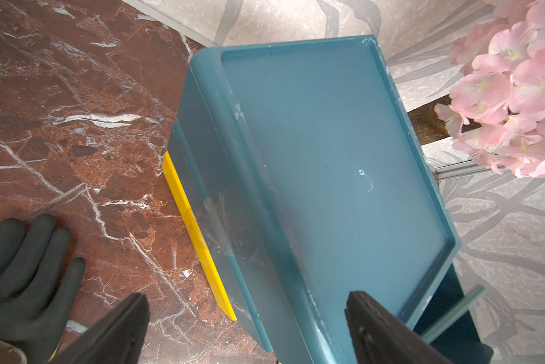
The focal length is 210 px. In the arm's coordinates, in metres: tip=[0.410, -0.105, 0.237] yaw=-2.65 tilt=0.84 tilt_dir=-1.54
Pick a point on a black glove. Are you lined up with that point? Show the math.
Black glove: at (5, 301)
Going straight down, the gripper lands at: (173, 263)
Offset right in the image ≈ -0.154 m
Offset up in the image ≈ -0.025 m
Image right, in the arm's axes = (cos(yaw), sin(yaw)) = (cos(-2.65), sin(-2.65)) = (-0.882, -0.472)
Image up, in the arm's axes = (-sin(yaw), cos(yaw)) = (0.472, -0.882)
Move = offset right * image right + offset up * image up = -0.154 * (-0.882, -0.472) + (-0.025) * (0.472, -0.882) = (0.124, 0.095) m
Target = tip + move = (0.410, -0.105) + (0.124, 0.095) = (0.534, -0.010) m
Distance to move = sqrt(0.124^2 + 0.095^2) = 0.156 m
Lined up (within 0.02 m)? 0.156 >= 0.02, so no
